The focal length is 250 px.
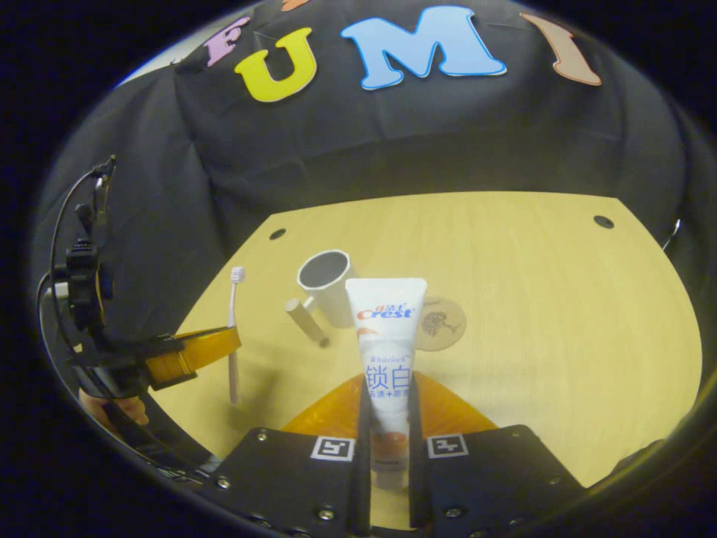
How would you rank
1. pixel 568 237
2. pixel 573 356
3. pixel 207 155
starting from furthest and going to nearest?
pixel 207 155 > pixel 568 237 > pixel 573 356

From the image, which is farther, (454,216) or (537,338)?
(454,216)

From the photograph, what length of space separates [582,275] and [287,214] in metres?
0.828

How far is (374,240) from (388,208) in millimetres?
154

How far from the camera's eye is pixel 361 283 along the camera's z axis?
0.117 meters

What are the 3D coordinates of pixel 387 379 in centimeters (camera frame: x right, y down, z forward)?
(1.3, 6.3, 10.9)

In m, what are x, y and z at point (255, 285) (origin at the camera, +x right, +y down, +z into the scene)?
(-0.226, 0.039, 0.488)

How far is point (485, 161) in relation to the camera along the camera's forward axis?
1.464 ft

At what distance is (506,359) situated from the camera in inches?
8.53

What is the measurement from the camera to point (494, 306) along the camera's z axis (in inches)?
10.97

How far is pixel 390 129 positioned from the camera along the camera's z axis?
0.493 meters

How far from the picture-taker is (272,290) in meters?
0.454

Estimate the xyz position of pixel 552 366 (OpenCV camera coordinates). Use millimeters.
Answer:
(214, 125, 183)

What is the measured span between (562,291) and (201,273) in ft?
3.792

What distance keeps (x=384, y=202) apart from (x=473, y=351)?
50.4 centimetres

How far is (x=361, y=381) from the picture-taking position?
4.86 inches

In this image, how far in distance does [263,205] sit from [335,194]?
1.045ft

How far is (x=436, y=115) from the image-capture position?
417mm

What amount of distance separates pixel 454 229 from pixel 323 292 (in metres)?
0.308

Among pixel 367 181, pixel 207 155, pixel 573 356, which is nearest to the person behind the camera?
pixel 573 356

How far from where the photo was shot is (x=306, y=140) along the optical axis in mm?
597

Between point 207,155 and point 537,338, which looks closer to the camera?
point 537,338

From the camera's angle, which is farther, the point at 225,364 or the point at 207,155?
the point at 207,155
